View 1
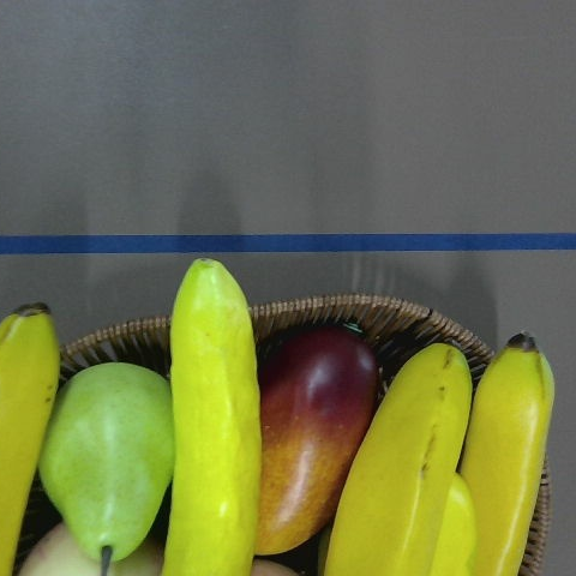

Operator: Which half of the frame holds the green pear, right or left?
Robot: left
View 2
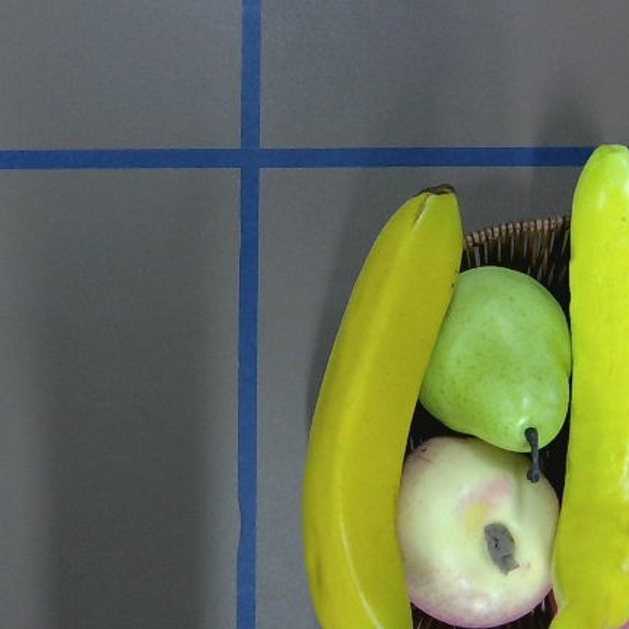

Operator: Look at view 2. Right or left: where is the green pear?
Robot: right
